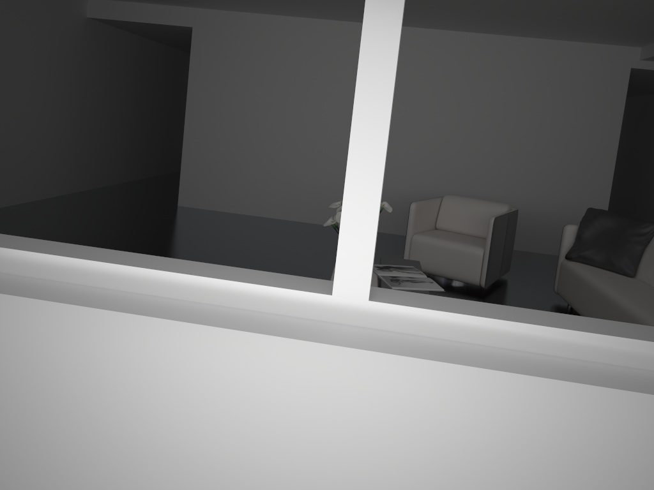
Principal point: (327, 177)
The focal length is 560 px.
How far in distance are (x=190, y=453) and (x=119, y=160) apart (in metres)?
7.41

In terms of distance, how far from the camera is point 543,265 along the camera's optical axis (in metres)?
6.09

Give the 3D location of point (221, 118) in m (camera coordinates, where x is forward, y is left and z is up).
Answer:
(7.05, 1.33, 0.74)

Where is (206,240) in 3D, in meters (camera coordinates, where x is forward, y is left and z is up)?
(5.52, 1.18, -0.62)

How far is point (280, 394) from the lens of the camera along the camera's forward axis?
5.24 ft

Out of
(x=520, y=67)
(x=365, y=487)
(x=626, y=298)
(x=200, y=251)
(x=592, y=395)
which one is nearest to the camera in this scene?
(x=592, y=395)

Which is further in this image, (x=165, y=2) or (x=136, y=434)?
(x=165, y=2)

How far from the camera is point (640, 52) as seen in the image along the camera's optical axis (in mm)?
6376

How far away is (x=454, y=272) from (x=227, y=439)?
11.3ft

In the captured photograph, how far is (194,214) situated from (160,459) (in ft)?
17.3

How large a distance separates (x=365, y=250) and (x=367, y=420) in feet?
2.09

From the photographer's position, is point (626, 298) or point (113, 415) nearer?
point (113, 415)

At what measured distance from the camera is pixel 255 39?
691 centimetres

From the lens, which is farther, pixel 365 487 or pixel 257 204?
pixel 257 204

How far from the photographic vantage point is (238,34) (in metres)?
6.93

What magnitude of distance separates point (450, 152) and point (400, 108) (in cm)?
80

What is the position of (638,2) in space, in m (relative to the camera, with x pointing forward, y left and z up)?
(4.48, -2.48, 1.40)

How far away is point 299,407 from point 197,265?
0.56 meters

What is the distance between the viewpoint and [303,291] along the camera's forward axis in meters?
1.23

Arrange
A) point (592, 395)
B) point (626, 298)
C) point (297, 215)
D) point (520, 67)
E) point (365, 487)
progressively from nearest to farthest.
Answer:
point (592, 395), point (365, 487), point (626, 298), point (520, 67), point (297, 215)

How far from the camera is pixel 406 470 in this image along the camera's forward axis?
1569mm

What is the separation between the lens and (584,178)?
259 inches

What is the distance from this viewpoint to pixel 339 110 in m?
6.86
